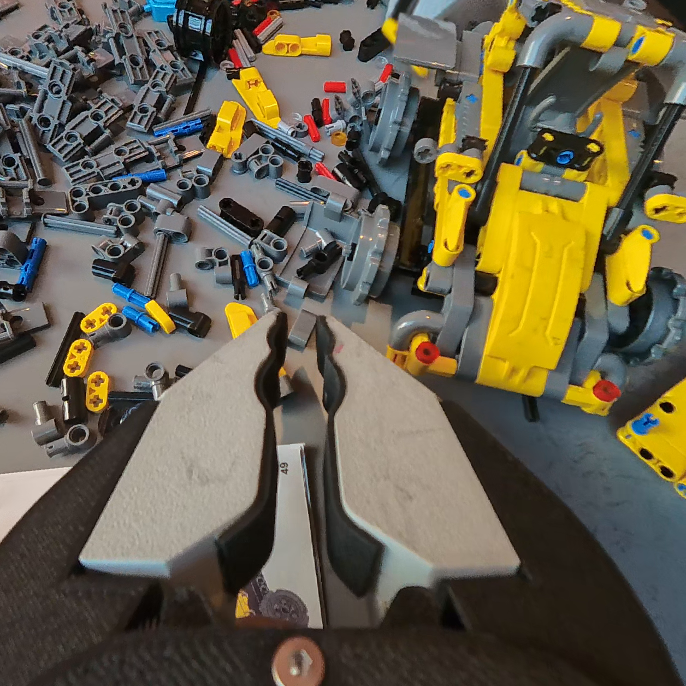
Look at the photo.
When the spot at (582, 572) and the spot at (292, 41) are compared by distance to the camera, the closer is the spot at (582, 572).
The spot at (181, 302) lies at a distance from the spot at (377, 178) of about 11.7 centimeters.
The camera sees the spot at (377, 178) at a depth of 22.6 centimeters.
